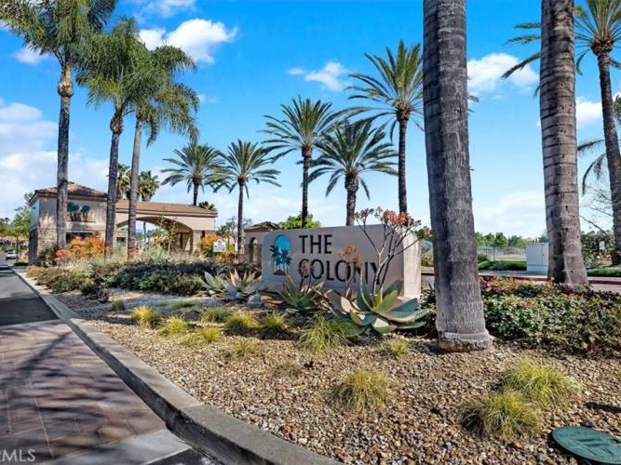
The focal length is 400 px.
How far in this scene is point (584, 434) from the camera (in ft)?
8.94

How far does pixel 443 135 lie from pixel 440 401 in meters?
2.66

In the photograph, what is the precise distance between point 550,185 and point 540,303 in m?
2.31

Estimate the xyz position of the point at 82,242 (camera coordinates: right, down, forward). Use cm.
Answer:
(-1471, 64, 2578)

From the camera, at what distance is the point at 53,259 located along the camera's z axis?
78.2 feet

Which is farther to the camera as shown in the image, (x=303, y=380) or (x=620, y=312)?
(x=620, y=312)

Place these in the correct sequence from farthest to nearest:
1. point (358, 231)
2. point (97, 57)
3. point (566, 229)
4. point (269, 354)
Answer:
1. point (97, 57)
2. point (358, 231)
3. point (566, 229)
4. point (269, 354)

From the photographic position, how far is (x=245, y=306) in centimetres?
859

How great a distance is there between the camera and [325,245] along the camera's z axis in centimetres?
864

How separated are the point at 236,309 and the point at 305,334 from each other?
11.1 ft

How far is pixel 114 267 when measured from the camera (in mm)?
15237

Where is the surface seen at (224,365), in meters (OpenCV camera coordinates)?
(-0.97, 1.50, 4.54)

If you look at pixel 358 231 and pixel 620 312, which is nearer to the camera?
pixel 620 312

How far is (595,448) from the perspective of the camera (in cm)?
255

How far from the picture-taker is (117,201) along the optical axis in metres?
36.0

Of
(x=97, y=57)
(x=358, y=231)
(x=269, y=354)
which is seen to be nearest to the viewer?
(x=269, y=354)

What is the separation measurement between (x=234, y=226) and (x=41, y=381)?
44914 millimetres

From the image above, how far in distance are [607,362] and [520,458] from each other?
2174mm

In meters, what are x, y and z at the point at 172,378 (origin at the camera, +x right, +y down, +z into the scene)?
(-1.46, 1.54, 4.24)

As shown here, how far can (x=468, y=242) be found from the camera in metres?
4.28

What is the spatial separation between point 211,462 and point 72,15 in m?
27.0

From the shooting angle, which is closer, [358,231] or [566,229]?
[566,229]

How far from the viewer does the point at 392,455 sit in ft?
8.61
